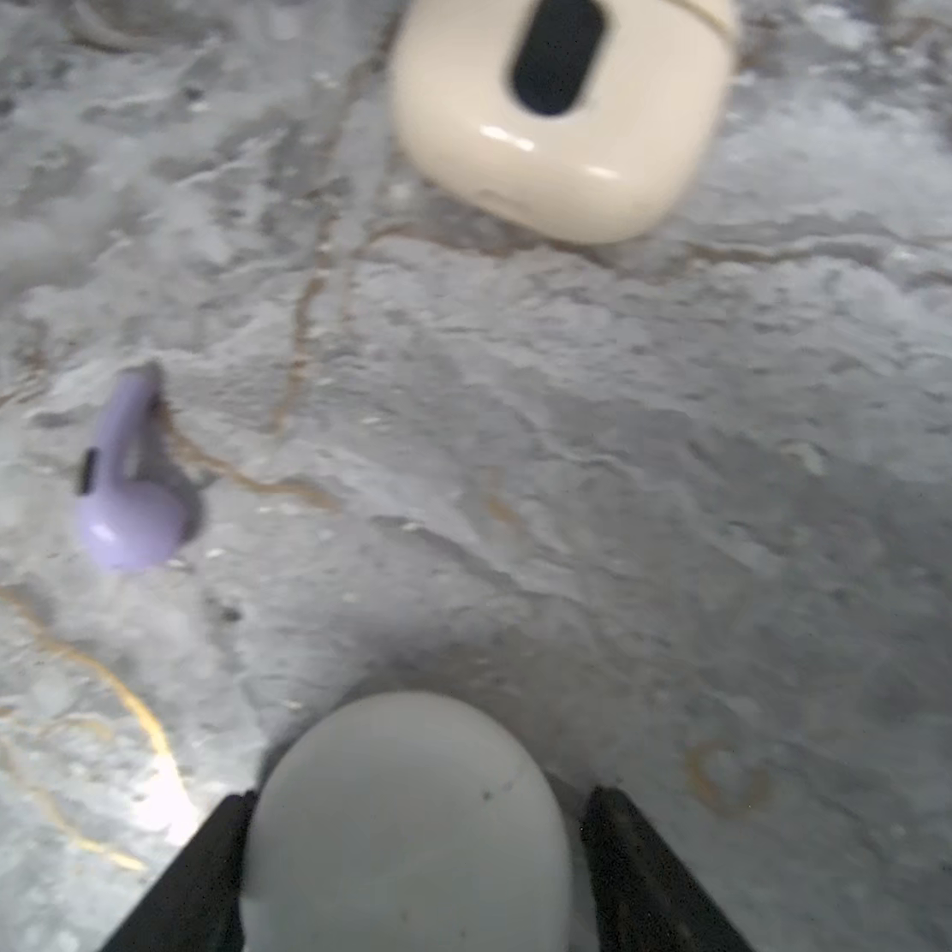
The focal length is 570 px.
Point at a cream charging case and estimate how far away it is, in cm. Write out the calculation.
Pixel: (556, 116)
Edge pixels: (394, 121), (716, 121)
Size in the image = 716 - 394 = 322 px
Physical size ≈ 5.1 cm
Distance = focal length · physical size / size in the image = 570 · 5.1 / 322 = 9.0 cm
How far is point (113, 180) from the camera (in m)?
0.11
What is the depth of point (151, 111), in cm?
11.2
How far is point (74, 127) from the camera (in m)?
0.11
